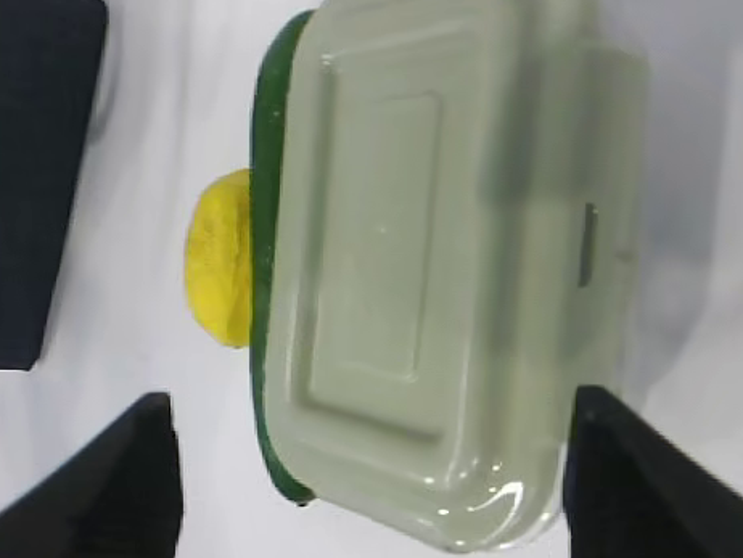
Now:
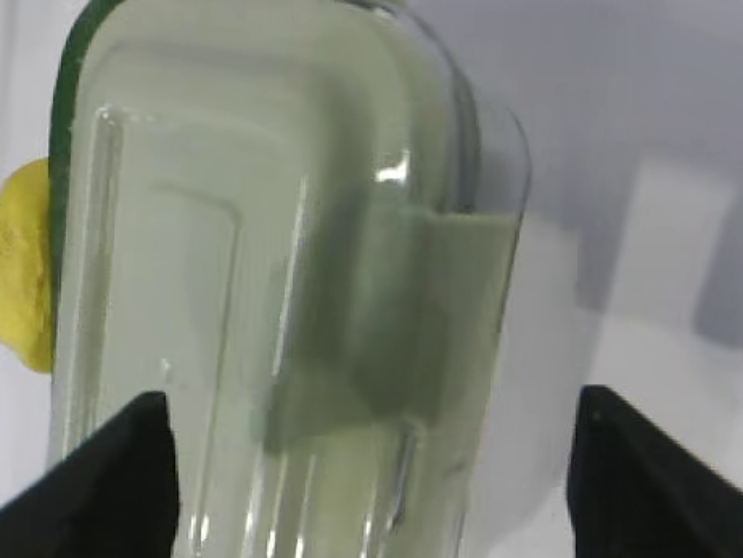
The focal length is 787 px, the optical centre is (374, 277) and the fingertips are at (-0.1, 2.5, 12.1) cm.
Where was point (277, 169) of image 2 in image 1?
[472, 50]
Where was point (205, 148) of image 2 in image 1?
[414, 55]
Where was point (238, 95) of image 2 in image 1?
[441, 7]
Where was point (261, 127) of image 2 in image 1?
[460, 22]
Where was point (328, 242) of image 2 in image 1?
[518, 87]
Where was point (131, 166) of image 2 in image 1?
[348, 94]
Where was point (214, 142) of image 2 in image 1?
[422, 47]
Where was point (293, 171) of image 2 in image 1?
[486, 44]
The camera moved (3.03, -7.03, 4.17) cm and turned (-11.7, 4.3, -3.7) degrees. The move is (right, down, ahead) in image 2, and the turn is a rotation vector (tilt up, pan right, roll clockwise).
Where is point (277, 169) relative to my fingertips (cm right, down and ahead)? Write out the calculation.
Same point in image 1: (472, 50)
Lens distortion: small
Corrected for the turn = (472, 50) rotated by (11.7, -4.3, 3.7) degrees = (439, -129)
Disparity in y = -129 − 169 = -298 px
Pixels from centre = -129 − 277 = -406 px
Depth = (focal length × move down − pixels from centre × move ahead) / disparity = (787 × (-7.03) − (-406) × 4.17) / (-298) = (-5532.61 − (-1693.02)) / (-298) = -3839.59 / (-298) = 12.9 cm
Right of the camera = (x − centre x) × depth / focal length = (277 − 374) × 12.9 / 787 = -1.6 cm
Down from the camera = (y − centre y) × depth / focal length = (169 − 277) × 12.9 / 787 = -1.8 cm
From the fingertips = (right, down, depth) − fingertips = (-1.6, -1.8, 12.9) − (-0.1, 2.5, 12.1) = (-1.5, -4.3, 0.8) cm
Between the fingers? no
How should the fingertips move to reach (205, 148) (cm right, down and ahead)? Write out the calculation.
Same point in image 1: (414, 55)
Lens distortion: small
Corrected for the turn = (414, 55) rotated by (11.7, -4.3, 3.7) degrees = (377, -130)
Disparity in y = -130 − 148 = -278 px
Pixels from centre = -130 − 277 = -407 px
Depth = (focal length × move down − pixels from centre × move ahead) / disparity = (787 × (-7.03) − (-407) × 4.17) / (-278) = (-5532.61 − (-1697.19)) / (-278) = -3835.42 / (-278) = 13.8 cm
Right of the camera = (x − centre x) × depth / focal length = (205 − 374) × 13.8 / 787 = -3.0 cm
Down from the camera = (y − centre y) × depth / focal length = (148 − 277) × 13.8 / 787 = -2.3 cm
From the fingertips = (right, down, depth) − fingertips = (-3.0, -2.3, 13.8) − (-0.1, 2.5, 12.1) = (-2.9, -4.8, 1.7) cm
Between the fingers? no
